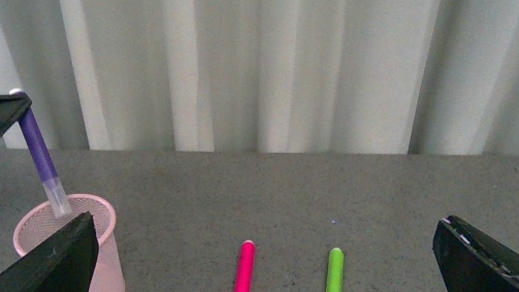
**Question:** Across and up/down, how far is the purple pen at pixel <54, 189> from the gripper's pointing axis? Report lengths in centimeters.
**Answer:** left 15.5 centimeters, then down 14.6 centimeters

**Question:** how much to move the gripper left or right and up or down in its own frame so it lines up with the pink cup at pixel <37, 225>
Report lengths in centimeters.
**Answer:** left 17.3 centimeters, then down 17.9 centimeters

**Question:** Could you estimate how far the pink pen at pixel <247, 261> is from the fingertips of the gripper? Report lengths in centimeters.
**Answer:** roughly 35.7 centimeters

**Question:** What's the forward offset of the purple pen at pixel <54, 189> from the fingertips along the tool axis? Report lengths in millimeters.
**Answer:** roughly 205 millimeters

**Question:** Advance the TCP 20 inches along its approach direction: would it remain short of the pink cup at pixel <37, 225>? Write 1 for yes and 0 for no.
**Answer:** 0

